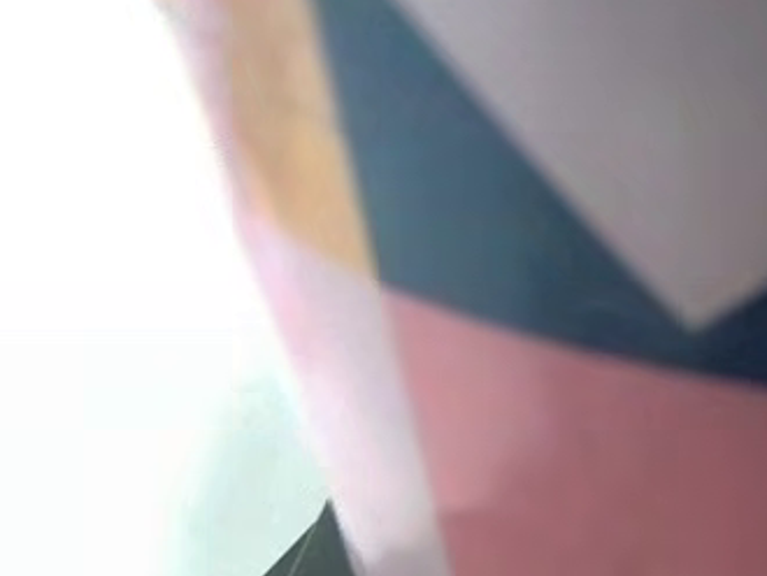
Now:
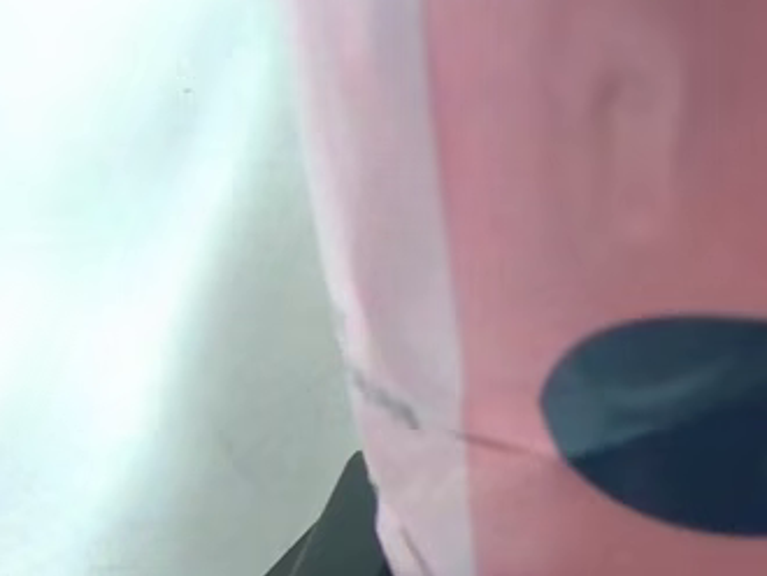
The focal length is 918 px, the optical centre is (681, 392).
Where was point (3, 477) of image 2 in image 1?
[153, 319]
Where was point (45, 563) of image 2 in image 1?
[196, 396]
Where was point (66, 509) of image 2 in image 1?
[213, 348]
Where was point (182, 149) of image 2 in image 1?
hidden
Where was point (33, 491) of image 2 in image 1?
[182, 332]
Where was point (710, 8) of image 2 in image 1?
out of view
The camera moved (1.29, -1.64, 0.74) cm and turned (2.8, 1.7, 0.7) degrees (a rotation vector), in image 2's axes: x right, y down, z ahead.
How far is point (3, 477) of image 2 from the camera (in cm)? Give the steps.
Same point in image 1: (153, 319)
Lens distortion: too large to triangulate
Depth by eye ≈ 13.7 cm
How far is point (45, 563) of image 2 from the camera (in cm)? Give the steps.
Same point in image 1: (196, 396)
Lens distortion: too large to triangulate
Depth by eye ≈ 13.2 cm
